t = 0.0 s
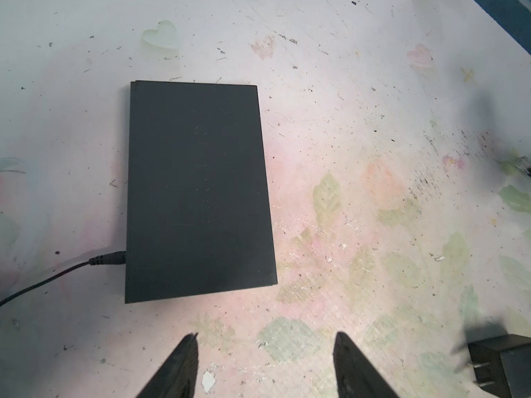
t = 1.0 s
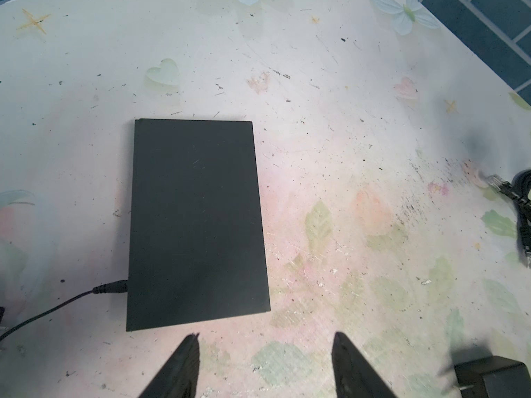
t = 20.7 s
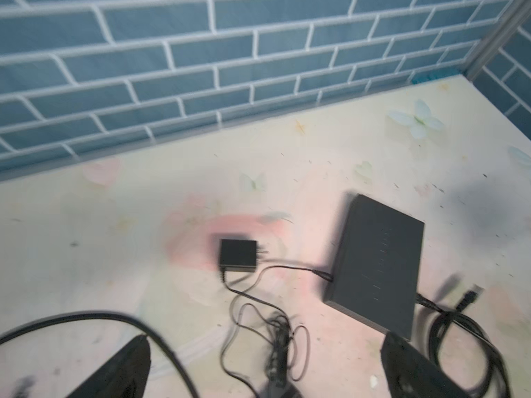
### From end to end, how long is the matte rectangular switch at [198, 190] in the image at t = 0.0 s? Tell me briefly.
It's about 15.6 centimeters long.

